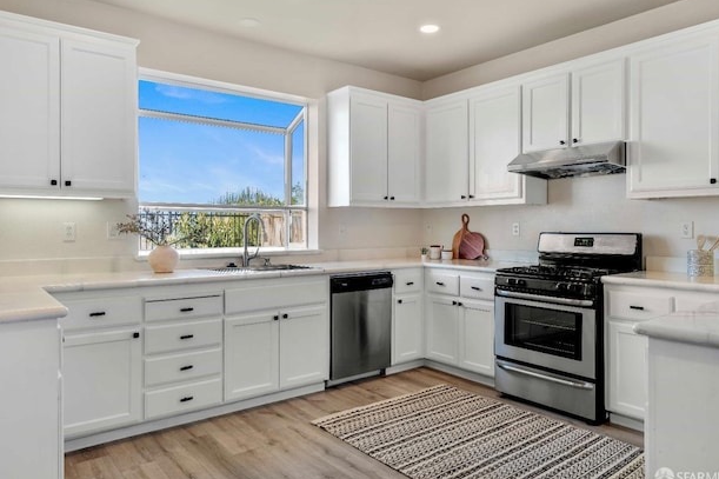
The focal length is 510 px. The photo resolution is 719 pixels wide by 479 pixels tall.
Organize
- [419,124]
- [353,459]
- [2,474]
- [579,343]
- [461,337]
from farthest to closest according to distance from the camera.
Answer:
[419,124] > [461,337] > [579,343] > [353,459] > [2,474]

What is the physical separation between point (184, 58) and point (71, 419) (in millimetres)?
2486

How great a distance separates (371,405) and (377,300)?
829 mm

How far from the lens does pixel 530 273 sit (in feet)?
11.1

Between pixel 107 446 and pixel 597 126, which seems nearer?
pixel 107 446

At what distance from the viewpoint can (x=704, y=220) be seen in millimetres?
3177

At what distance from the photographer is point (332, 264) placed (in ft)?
13.6

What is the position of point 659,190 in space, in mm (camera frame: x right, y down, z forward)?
(1831, -302, 3099)

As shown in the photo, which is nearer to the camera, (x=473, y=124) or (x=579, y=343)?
(x=579, y=343)

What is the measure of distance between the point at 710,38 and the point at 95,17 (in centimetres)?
375

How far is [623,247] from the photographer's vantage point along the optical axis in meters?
3.47

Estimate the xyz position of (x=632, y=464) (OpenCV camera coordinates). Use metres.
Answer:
(1.36, 1.12, 2.53)

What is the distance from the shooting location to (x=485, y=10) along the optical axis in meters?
3.42

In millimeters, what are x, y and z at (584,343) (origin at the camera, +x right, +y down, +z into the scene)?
(1359, 626, 3074)

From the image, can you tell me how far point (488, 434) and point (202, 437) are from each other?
5.34ft

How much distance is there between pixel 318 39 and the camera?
13.0 ft

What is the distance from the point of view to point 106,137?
10.0 ft

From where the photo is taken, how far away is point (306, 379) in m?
3.54

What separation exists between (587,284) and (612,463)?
3.27 ft

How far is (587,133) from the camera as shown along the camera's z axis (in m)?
3.43

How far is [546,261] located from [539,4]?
6.03 ft

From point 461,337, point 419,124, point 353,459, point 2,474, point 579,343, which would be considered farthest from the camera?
point 419,124

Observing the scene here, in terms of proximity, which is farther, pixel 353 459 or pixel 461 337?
pixel 461 337
